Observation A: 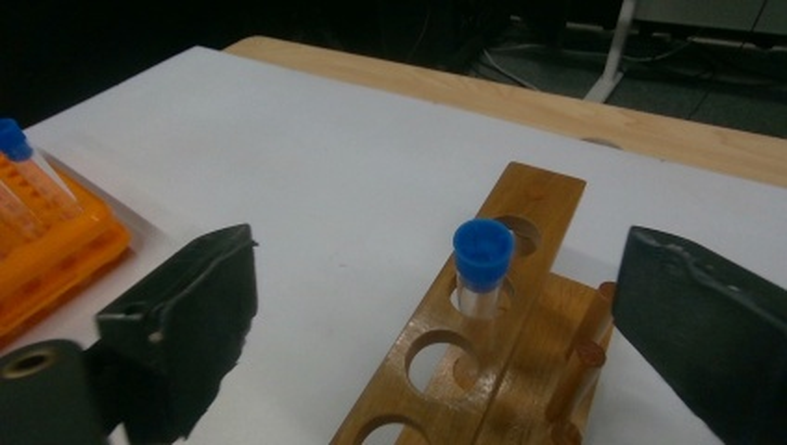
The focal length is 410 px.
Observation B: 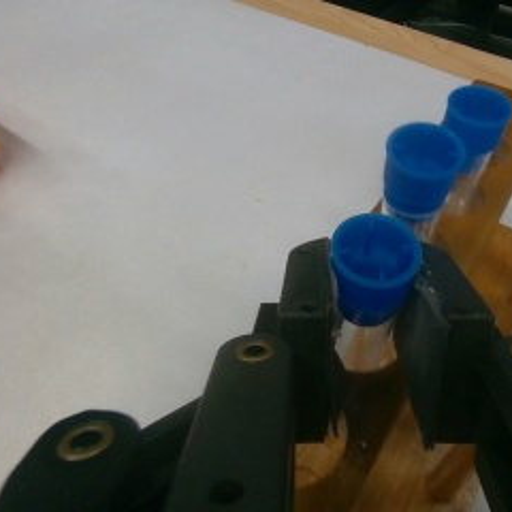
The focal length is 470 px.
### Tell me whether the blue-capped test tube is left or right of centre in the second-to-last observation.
left

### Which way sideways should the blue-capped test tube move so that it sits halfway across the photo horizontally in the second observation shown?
left

